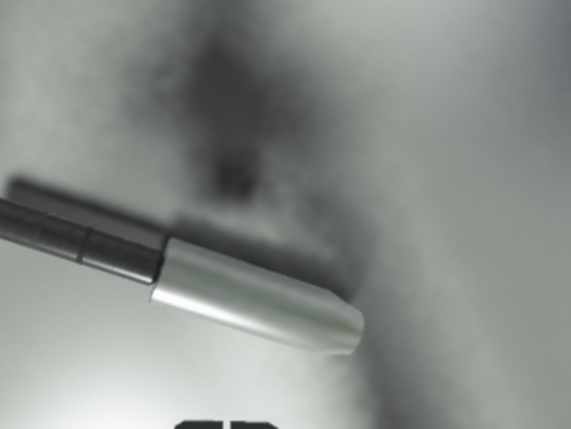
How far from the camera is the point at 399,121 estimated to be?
10.2 cm

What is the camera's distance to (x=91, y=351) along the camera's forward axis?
114 mm

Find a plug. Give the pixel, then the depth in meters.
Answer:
(191, 280), 0.098 meters

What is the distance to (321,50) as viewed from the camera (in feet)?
0.32

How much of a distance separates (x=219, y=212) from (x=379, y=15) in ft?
0.13

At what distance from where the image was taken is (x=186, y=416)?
0.12 meters

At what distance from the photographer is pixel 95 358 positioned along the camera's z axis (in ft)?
0.38

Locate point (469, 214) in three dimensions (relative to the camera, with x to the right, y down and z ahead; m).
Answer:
(0.032, 0.000, 0.110)

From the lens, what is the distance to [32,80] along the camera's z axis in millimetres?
94

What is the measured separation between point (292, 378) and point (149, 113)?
58 millimetres

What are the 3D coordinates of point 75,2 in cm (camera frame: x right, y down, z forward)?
(-3.1, -3.2, 9.1)

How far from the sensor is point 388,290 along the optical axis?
11.5 centimetres

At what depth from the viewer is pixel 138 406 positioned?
12.0cm

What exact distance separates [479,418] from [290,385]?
0.04 metres
